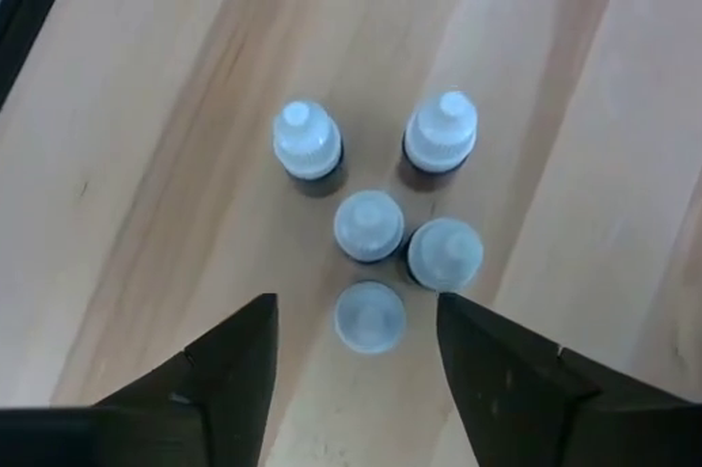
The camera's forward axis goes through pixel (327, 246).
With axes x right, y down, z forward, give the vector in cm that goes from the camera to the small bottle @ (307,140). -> (-0.4, -2.5, 10.6)
